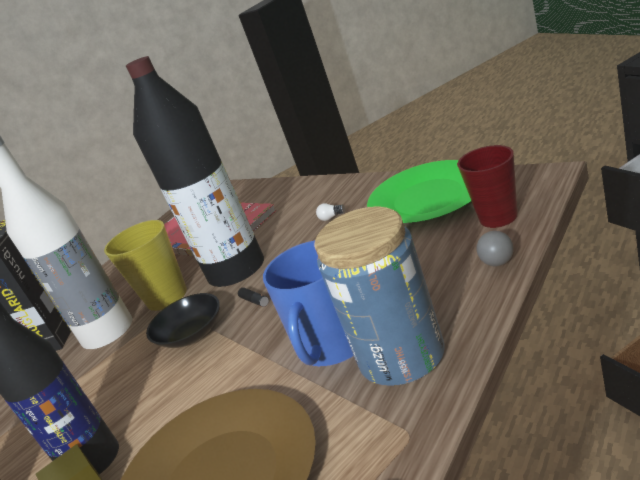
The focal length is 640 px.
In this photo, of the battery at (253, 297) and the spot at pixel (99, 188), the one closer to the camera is the battery at (253, 297).
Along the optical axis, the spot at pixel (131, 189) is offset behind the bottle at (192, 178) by 99.8 inches.
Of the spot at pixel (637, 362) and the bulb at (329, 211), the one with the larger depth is the spot at pixel (637, 362).
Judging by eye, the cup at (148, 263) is 33.3 inches from the camera.
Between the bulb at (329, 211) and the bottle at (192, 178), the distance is 8.7 inches.
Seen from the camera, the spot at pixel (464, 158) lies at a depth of 31.1 inches.
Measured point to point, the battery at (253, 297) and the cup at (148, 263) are 6.0 inches apart.
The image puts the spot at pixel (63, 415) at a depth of 24.0 inches.
